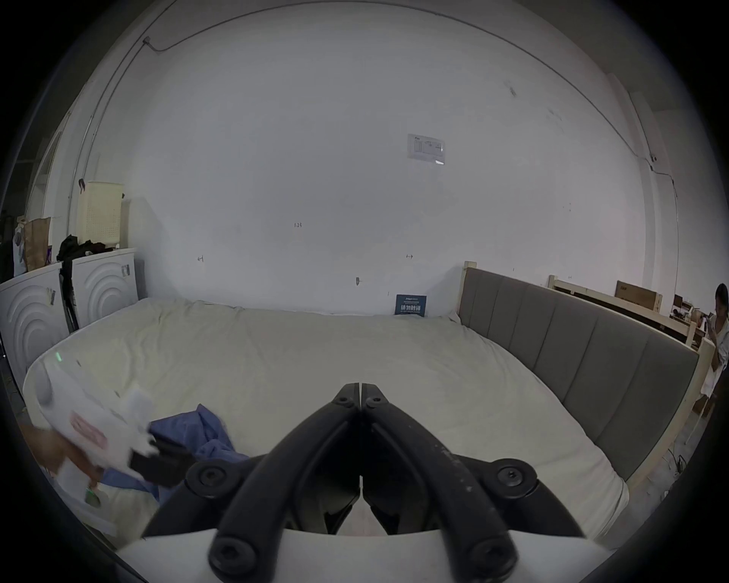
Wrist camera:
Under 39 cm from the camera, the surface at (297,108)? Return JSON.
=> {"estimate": false}
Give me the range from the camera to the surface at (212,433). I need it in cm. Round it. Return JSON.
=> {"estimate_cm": 30}
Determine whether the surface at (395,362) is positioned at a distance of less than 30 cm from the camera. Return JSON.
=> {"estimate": false}
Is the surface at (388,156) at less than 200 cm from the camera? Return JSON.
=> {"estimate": true}
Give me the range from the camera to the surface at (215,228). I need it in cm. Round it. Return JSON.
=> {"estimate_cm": 104}
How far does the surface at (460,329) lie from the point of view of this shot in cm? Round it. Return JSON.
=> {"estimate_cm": 97}
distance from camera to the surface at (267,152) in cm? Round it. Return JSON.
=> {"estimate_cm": 97}
